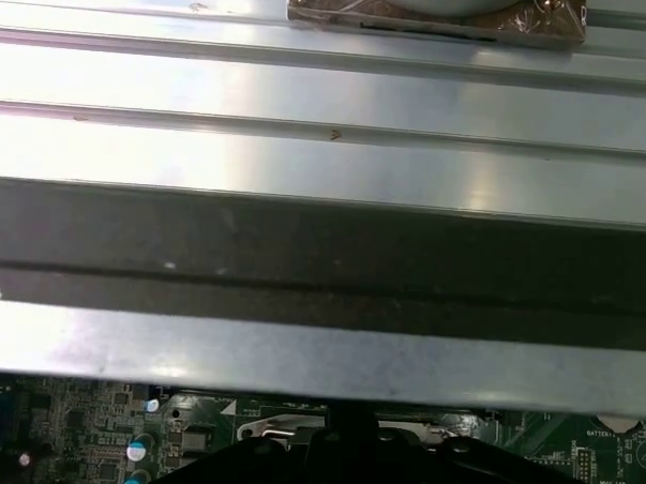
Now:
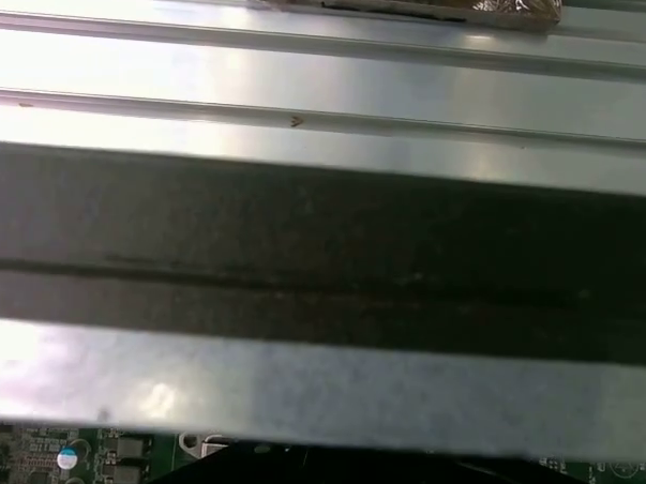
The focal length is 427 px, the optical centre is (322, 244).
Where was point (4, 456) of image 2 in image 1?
[75, 449]
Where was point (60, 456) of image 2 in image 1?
[130, 449]
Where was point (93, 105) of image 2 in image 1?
[145, 119]
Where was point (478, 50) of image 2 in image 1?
[506, 68]
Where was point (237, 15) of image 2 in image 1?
[279, 34]
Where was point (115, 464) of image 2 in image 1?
[177, 456]
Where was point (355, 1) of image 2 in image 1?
[392, 22]
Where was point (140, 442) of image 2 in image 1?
[203, 437]
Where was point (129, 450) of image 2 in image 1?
[192, 443]
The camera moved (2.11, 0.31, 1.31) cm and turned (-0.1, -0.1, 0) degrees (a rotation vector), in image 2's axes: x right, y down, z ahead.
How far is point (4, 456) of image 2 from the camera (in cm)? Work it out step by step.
Match in image 1: (75, 449)
Lens distortion: small
Without the rotation = (75, 449) rotated by (0.1, 0.1, 0) degrees = (76, 448)
Disparity in x = 76 − 4 = 72 px
Pixels from centre = 76 − 322 = -246 px
Depth = (focal length × move right − pixels from centre × move ahead) ÷ disparity = (427 × 2.11 − (-246) × 1.31) ÷ 72 = (900.97 − (-322.26)) ÷ 72 = 1223.23 ÷ 72 = 17.0 cm
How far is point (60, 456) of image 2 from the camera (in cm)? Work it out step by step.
Match in image 1: (130, 449)
Lens distortion: small
Without the rotation = (130, 449) rotated by (0.1, 0.1, 0) degrees = (131, 448)
Disparity in x = 131 − 60 = 71 px
Pixels from centre = 131 − 322 = -191 px
Depth = (focal length × move right − pixels from centre × move ahead) ÷ disparity = (427 × 2.11 − (-191) × 1.31) ÷ 71 = (900.97 − (-250.21)) ÷ 71 = 1151.18 ÷ 71 = 16.2 cm
